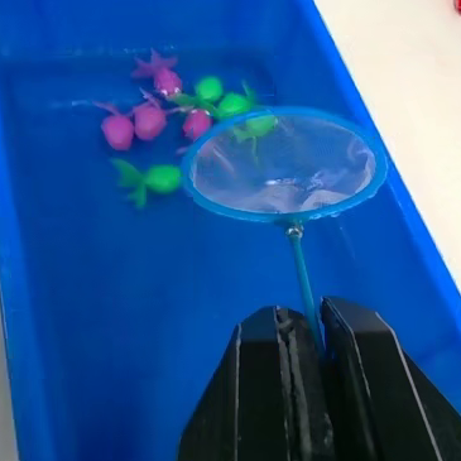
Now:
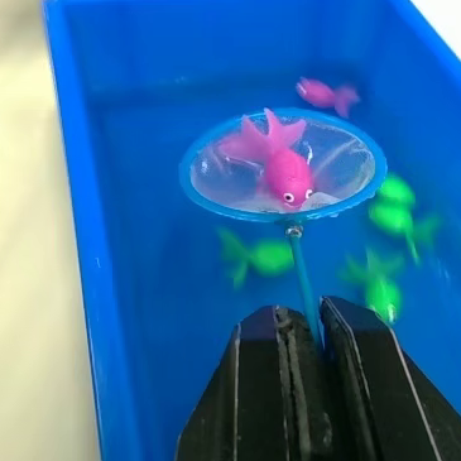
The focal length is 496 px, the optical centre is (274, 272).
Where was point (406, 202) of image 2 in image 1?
hidden
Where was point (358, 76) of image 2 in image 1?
[267, 67]
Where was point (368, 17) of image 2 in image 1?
[279, 15]
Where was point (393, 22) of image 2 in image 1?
[301, 27]
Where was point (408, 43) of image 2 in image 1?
[311, 52]
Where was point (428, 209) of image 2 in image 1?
hidden
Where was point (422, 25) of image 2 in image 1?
[324, 39]
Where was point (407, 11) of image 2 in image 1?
[313, 22]
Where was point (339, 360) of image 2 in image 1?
on the gripper
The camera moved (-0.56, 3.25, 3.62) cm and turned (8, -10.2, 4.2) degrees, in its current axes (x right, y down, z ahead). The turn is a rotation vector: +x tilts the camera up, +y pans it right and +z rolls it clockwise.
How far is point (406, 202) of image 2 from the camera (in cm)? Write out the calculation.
In image 1: hidden, so can't triangulate
Depth by eye: about 27.1 cm
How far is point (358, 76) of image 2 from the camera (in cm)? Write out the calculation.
In image 1: (267, 67)
Lens distortion: small
Without the rotation = (267, 67) rotated by (-8, 10.2, -4.2) degrees = (342, 140)
Parallax in y = 140 - 76 = 64 px
Pixels from centre = 140 - 272 = -132 px
Depth = (focal length * move down - pixels from centre * move ahead) / parallax = (496 * 3.25 - (-132) * 3.62) / 64 = (1612 - (-477.84)) / 64 = 2089.84 / 64 = 32.7 cm
